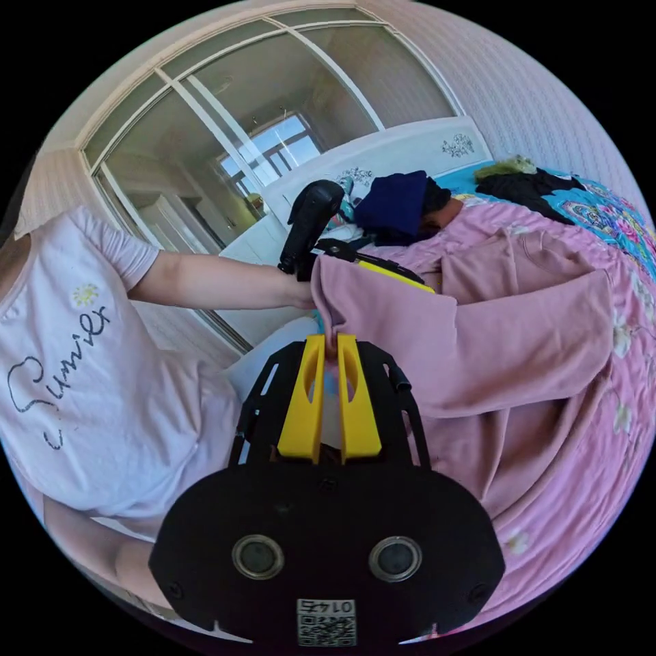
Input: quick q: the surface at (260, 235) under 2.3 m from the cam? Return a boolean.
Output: true
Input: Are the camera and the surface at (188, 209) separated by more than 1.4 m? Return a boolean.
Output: true
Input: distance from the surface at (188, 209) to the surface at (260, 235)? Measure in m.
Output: 2.01
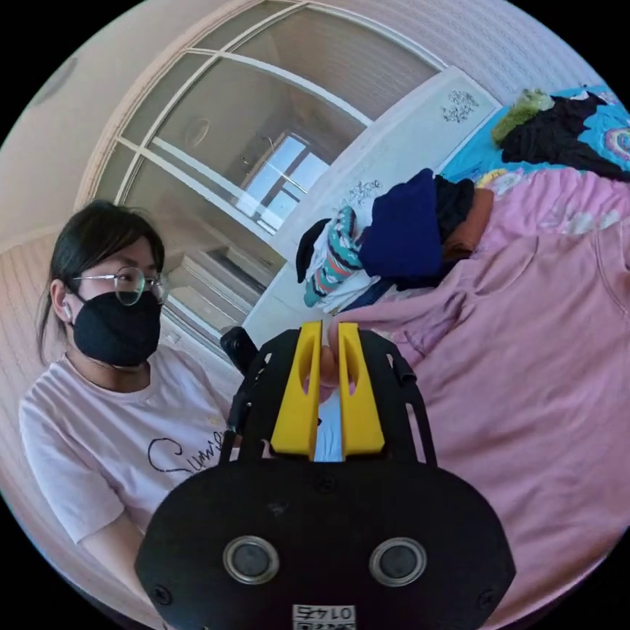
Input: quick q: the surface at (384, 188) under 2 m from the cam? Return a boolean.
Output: true
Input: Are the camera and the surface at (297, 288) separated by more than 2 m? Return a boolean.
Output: false
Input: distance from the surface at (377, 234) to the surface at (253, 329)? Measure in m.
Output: 1.33
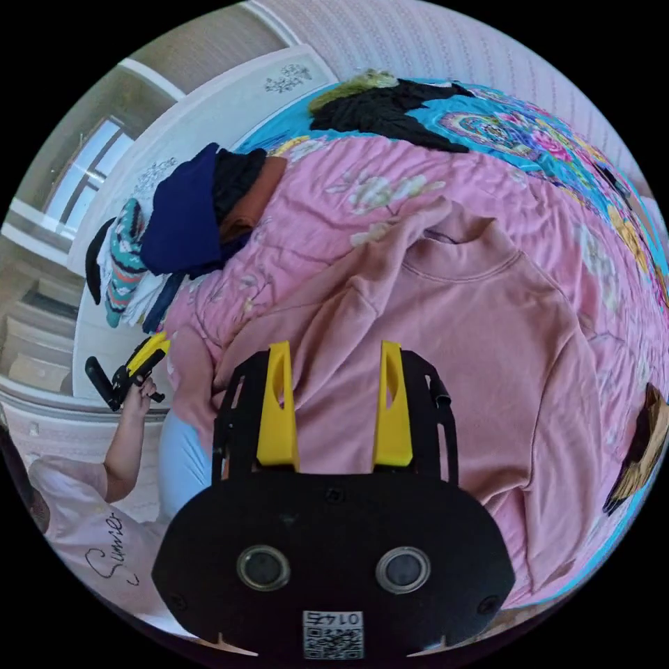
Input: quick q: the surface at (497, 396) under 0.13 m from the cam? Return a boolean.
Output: false
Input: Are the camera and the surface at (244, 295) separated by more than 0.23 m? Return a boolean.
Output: true
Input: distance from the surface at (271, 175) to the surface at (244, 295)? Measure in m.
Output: 0.35
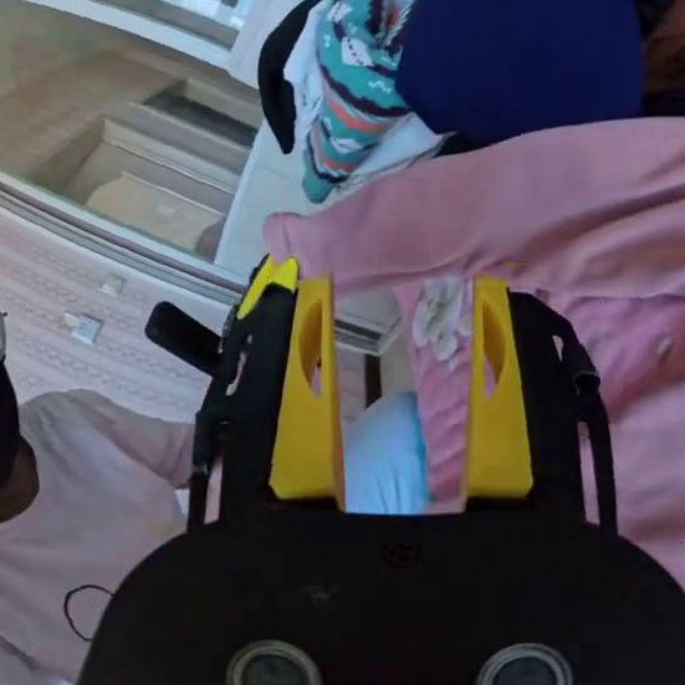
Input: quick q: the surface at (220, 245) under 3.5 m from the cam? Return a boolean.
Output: true
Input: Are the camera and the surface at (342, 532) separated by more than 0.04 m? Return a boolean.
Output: true
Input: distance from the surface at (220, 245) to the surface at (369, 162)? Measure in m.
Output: 1.17
